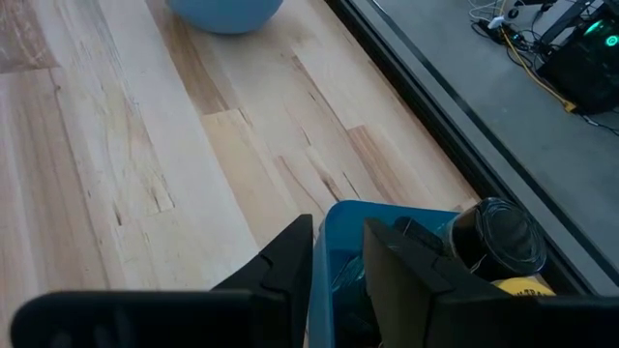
### How far does the blue bin @ (338, 246) lie from the point of view of this shot? Round it. Answer in a sentence.
The blue bin @ (338, 246) has a depth from the camera of 21 cm.

### vertical offset of the blue bin @ (338, 246) from the tool axis in the tool frame? Round it. Answer in a sentence.
The gripper-frame vertical offset from the gripper line to the blue bin @ (338, 246) comes out to 6 cm down.

